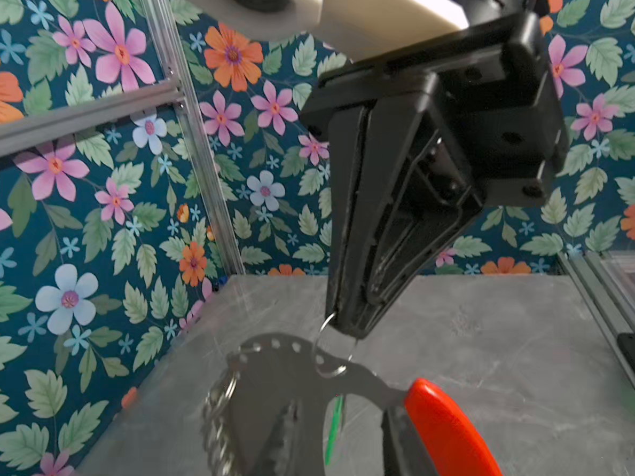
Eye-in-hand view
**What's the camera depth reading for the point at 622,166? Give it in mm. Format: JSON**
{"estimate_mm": 593}

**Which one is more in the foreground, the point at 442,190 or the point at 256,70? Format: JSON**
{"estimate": "point at 442,190"}

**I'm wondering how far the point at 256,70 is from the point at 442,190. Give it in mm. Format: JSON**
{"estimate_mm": 637}

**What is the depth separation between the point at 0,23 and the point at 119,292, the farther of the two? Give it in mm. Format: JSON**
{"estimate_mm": 169}

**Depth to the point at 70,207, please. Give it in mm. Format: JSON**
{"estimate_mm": 542}

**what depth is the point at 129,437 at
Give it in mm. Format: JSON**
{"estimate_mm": 545}

